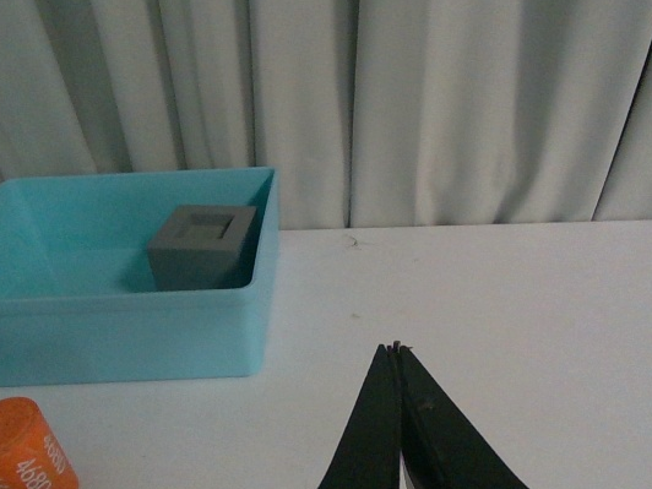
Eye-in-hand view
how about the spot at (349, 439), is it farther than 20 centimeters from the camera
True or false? False.
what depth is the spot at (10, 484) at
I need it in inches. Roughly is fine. About 12 inches.
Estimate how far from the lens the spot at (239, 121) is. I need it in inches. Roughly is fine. About 22 inches.
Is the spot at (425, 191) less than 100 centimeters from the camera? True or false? True.
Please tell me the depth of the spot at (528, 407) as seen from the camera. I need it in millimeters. About 402 millimeters.
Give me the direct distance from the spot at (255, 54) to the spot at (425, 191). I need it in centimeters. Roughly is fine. About 27 centimeters.
